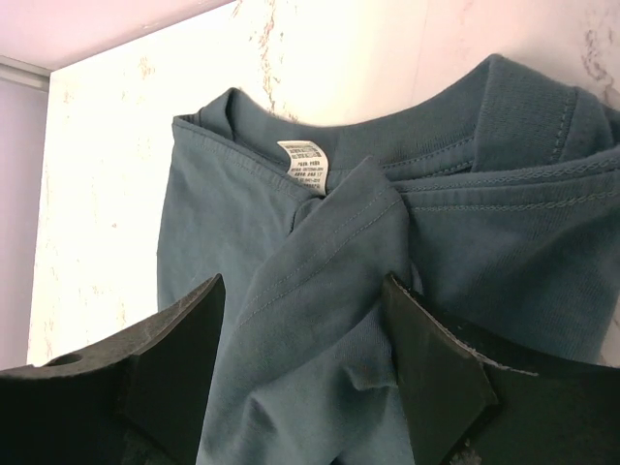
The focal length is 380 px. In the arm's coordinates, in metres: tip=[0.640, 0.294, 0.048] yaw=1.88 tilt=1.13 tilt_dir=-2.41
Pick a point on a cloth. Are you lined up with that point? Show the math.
Cloth: pixel (477, 193)
Where the gripper would land if lowered vertically: (303, 286)
Offset right in the image ≈ 0.063 m
Offset up in the image ≈ 0.030 m
Image right, in the arm's axes = (cos(yaw), sin(yaw)) = (cos(1.88), sin(1.88)) = (-0.304, 0.953)
Image up, in the arm's axes = (-sin(yaw), cos(yaw)) = (-0.953, -0.304)
Move = offset right × image right + offset up × image up = 0.063 × (-0.304, 0.953) + 0.030 × (-0.953, -0.304) = (-0.048, 0.051) m
New position = tip + move = (0.640, 0.294) + (-0.048, 0.051) = (0.592, 0.345) m
Length of the move = √((-0.048)² + 0.051²) = 0.070 m
Lined up (within 0.02 m)? 0.070 ≥ 0.02, so no
